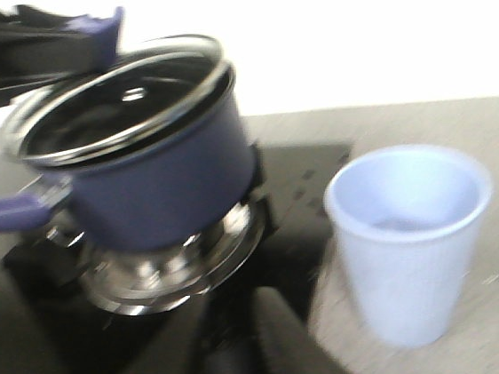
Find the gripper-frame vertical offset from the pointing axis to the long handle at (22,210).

31 millimeters down

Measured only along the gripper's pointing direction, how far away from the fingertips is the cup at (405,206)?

around 164 millimeters

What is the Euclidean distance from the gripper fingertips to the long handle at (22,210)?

around 213 millimeters

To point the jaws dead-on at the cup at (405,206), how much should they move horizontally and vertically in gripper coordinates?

114 millimeters to the right, 30 millimeters down

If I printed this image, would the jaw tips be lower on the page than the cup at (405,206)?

yes

